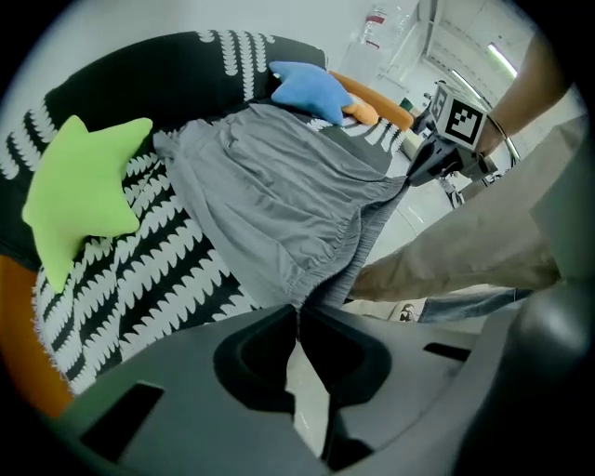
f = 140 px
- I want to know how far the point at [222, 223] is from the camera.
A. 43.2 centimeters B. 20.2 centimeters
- B. 20.2 centimeters
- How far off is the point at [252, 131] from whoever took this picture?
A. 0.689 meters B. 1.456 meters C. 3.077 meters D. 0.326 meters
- D. 0.326 meters
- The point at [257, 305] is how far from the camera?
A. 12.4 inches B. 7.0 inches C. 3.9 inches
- B. 7.0 inches
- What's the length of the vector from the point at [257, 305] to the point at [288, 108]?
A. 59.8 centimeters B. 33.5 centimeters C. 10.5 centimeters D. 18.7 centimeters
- A. 59.8 centimeters
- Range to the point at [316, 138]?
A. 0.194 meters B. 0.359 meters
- B. 0.359 meters
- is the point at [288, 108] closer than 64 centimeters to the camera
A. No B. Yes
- B. Yes
